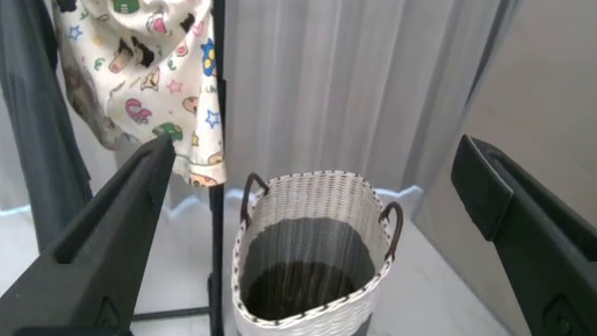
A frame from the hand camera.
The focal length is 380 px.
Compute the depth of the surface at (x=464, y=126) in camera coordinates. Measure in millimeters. 1430 millimeters
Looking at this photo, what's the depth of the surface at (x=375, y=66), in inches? 55.4 inches
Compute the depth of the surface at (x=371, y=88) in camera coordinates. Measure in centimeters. 145.8 centimeters
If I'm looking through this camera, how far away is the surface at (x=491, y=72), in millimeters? 1321 millimeters
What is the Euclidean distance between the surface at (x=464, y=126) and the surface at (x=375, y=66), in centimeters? 40.4 centimeters
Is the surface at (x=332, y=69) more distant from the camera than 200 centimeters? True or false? false
